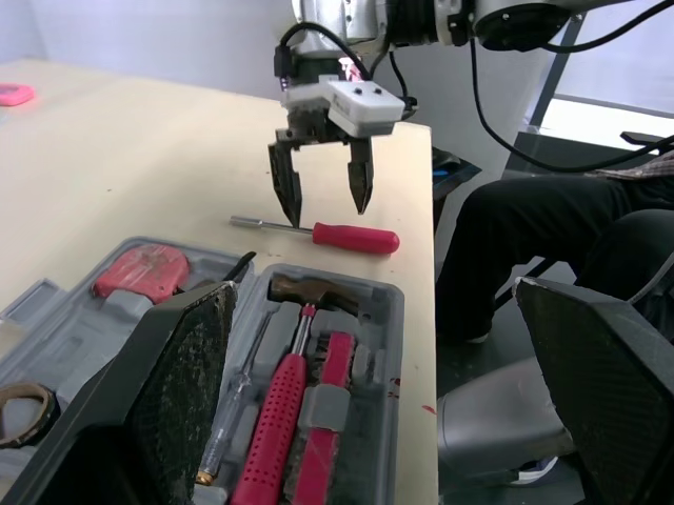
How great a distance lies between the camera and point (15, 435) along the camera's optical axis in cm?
21.8

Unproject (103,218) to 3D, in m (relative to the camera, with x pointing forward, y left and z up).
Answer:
(0.397, 0.229, 0.037)

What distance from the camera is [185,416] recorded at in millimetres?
71

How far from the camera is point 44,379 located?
24.7 cm

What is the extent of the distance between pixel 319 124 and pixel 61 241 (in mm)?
252

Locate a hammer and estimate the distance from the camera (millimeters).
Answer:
(308, 294), 325 millimeters

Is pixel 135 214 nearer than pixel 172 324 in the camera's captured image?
No

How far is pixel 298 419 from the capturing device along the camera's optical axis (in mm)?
246

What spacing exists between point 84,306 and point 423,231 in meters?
0.318

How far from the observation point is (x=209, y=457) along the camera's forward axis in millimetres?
222

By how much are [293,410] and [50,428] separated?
0.447 feet

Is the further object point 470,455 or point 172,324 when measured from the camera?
point 470,455

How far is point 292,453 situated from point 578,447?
184mm

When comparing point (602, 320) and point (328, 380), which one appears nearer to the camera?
point (602, 320)

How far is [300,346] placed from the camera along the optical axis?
0.286 meters

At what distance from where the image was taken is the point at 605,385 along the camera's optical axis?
70 millimetres

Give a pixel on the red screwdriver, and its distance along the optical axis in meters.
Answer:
(357,238), 0.401 meters

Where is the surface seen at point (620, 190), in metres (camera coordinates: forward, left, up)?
(0.907, -0.626, 0.145)

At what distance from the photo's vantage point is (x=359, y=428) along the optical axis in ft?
0.812
